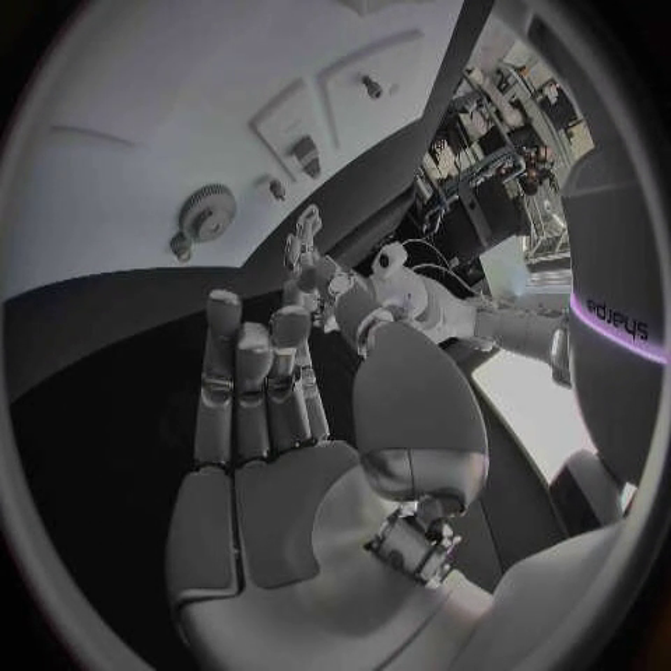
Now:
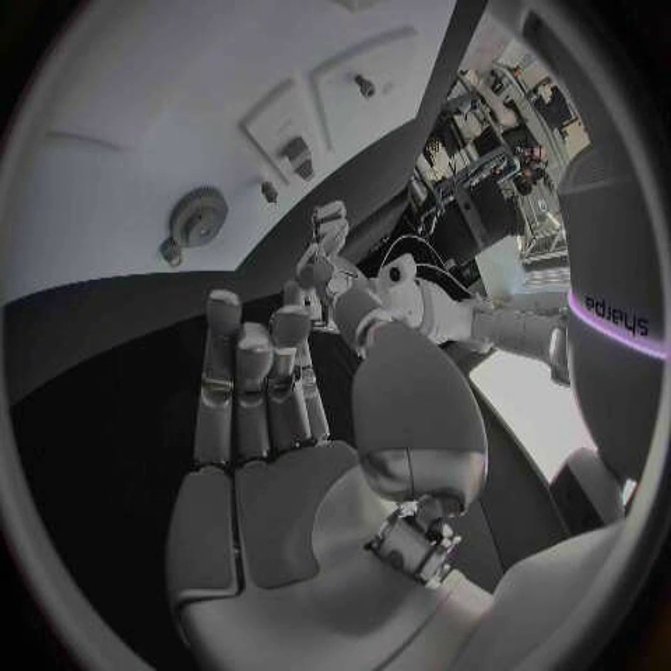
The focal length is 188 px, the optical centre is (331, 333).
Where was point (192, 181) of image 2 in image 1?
[202, 178]
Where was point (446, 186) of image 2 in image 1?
[451, 185]
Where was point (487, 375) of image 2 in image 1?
[489, 375]
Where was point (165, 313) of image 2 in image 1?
[172, 308]
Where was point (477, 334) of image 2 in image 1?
[480, 333]
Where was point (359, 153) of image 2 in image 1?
[366, 152]
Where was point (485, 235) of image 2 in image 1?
[490, 235]
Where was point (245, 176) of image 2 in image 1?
[254, 174]
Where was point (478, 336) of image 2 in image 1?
[481, 334]
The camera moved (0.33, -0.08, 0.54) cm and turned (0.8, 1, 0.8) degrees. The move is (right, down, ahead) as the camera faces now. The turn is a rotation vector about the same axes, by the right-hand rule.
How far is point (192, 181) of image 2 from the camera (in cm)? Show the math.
Same point in image 1: (202, 178)
Lens distortion: too large to triangulate
Depth ≈ 11.5 cm
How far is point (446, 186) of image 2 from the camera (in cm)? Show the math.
Same point in image 1: (451, 185)
Lens distortion: too large to triangulate
Depth ≈ 76.6 cm
